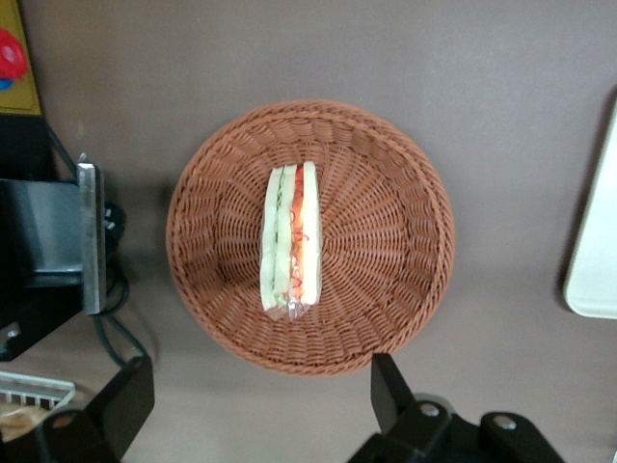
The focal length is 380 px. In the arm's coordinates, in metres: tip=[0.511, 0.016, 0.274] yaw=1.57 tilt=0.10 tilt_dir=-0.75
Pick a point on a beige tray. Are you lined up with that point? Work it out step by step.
Beige tray: at (598, 228)
Spot straight below the gripper: (308, 250)
Error right in the image ≈ 0.313 m
Error up in the image ≈ -0.001 m
Image right, in the arm's axes = (cos(yaw), sin(yaw)) = (cos(1.57), sin(1.57)) = (0.001, 1.000)
Image up, in the arm's axes = (-sin(yaw), cos(yaw)) = (-1.000, 0.001)
Move = error right × image right + error up × image up = 0.313 × (0.001, 1.000) + (-0.001) × (-1.000, 0.001) = (0.001, 0.313) m
Target = tip + move = (0.511, 0.016) + (0.001, 0.313) = (0.512, 0.329) m
Length of the move = √(0.001² + 0.313²) = 0.313 m
Lined up (within 0.02 m)? 0.313 ≥ 0.02, so no
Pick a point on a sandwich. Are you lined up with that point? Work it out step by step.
Sandwich: at (289, 239)
Spot straight below the gripper: (308, 250)
Error right in the image ≈ -0.017 m
Error up in the image ≈ 0.008 m
Image right, in the arm's axes = (cos(yaw), sin(yaw)) = (cos(1.57), sin(1.57)) = (0.001, 1.000)
Image up, in the arm's axes = (-sin(yaw), cos(yaw)) = (-1.000, 0.001)
Move = error right × image right + error up × image up = -0.017 × (0.001, 1.000) + 0.008 × (-1.000, 0.001) = (-0.008, -0.017) m
Target = tip + move = (0.511, 0.016) + (-0.008, -0.017) = (0.503, -0.001) m
Length of the move = √((-0.008)² + (-0.017)²) = 0.019 m
Lined up (within 0.02 m)? 0.019 < 0.02, so yes
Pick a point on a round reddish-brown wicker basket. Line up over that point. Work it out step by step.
Round reddish-brown wicker basket: at (386, 280)
Spot straight below the gripper: (308, 250)
Error right in the image ≈ 0.083 m
Error up in the image ≈ -0.061 m
Image right, in the arm's axes = (cos(yaw), sin(yaw)) = (cos(1.57), sin(1.57)) = (0.001, 1.000)
Image up, in the arm's axes = (-sin(yaw), cos(yaw)) = (-1.000, 0.001)
Move = error right × image right + error up × image up = 0.083 × (0.001, 1.000) + (-0.061) × (-1.000, 0.001) = (0.061, 0.083) m
Target = tip + move = (0.511, 0.016) + (0.061, 0.083) = (0.572, 0.099) m
Length of the move = √(0.061² + 0.083²) = 0.103 m
Lined up before the move (within 0.02 m)? 0.103 ≥ 0.02, so no
